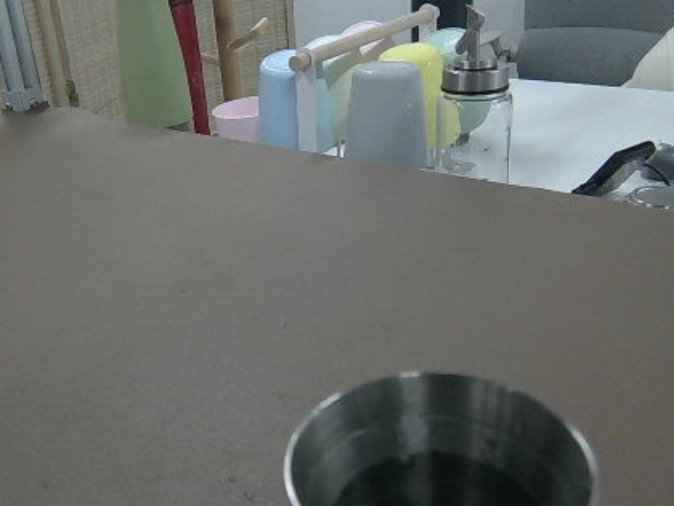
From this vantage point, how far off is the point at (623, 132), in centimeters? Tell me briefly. Depth: 94.6 cm.
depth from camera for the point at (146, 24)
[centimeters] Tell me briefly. 73.6 cm or so.
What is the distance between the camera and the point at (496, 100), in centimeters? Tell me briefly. Roughly 57.9 cm from the viewpoint.
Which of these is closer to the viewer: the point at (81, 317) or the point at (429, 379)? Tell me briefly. The point at (429, 379) is closer to the camera.
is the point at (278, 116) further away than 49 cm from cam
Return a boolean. True
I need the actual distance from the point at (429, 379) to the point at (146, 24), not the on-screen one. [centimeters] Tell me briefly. Around 68.0 cm.
